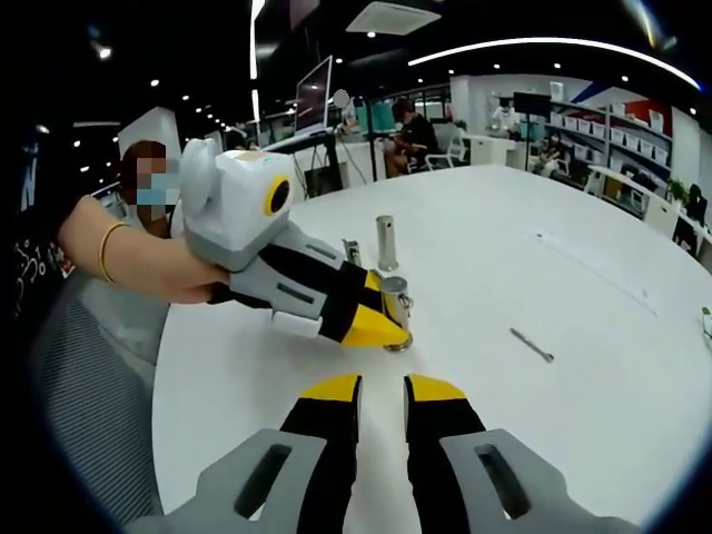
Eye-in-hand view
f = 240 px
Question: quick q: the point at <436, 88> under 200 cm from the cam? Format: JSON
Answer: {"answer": false}

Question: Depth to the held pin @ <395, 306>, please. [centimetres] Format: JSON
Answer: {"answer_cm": 15.8}

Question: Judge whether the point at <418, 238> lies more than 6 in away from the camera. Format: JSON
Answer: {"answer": true}

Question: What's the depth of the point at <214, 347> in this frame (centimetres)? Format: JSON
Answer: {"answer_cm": 20.1}

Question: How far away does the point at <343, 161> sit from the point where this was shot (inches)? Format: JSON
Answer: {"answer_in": 75.1}

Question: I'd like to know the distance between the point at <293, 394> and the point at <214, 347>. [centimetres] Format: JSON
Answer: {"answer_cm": 11.5}

